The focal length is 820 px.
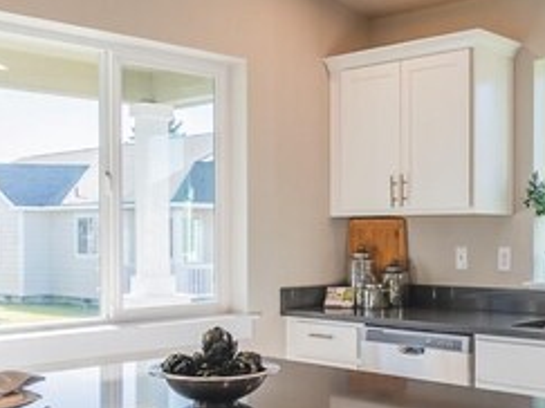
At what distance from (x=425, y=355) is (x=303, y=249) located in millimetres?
1028

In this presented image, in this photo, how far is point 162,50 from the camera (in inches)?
150

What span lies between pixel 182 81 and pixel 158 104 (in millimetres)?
169

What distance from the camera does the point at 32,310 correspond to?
11.6 feet

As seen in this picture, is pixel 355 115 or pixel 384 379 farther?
pixel 355 115

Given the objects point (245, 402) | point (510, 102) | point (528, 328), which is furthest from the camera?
point (510, 102)

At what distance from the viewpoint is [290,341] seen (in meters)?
4.06

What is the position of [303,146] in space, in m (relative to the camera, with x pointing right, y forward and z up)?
(0.17, 4.21, 0.29)

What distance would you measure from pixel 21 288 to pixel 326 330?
4.34 ft

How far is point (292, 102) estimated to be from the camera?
4.16 metres

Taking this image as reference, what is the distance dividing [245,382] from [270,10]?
2662 mm

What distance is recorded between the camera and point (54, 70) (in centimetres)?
363

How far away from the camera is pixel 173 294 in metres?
3.91

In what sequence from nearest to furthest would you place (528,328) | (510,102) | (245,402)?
1. (245,402)
2. (528,328)
3. (510,102)

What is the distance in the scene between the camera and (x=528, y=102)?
12.2 ft

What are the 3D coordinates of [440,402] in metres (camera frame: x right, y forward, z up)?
(0.37, 1.75, -0.44)

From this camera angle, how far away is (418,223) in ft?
13.7

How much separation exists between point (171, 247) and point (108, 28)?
101cm

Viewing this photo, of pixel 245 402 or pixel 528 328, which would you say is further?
pixel 528 328

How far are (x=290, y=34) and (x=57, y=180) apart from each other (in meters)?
1.33

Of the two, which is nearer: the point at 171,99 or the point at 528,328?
the point at 528,328

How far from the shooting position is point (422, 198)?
3.78m

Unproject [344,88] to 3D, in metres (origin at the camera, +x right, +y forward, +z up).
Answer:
(0.37, 4.19, 0.58)
